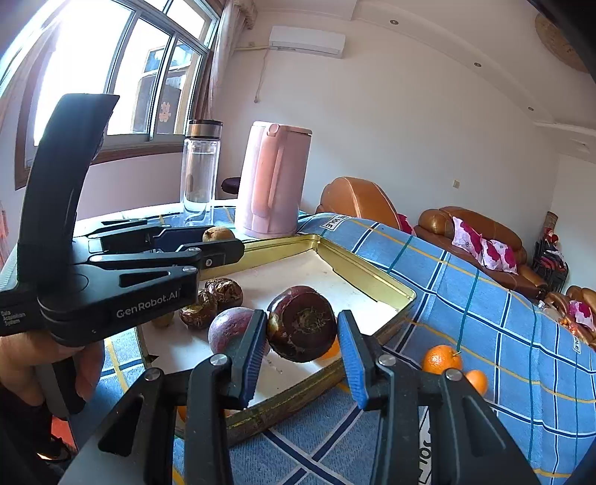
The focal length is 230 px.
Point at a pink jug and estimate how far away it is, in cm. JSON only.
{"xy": [272, 181], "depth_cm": 35.4}
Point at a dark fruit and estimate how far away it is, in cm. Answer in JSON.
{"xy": [303, 325], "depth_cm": 11.1}
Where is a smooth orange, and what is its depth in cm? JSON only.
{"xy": [441, 357], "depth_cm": 18.3}
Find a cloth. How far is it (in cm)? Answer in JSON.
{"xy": [485, 315], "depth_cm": 27.3}
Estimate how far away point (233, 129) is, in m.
2.180
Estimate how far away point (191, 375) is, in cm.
6.5
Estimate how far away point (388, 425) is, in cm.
4.6
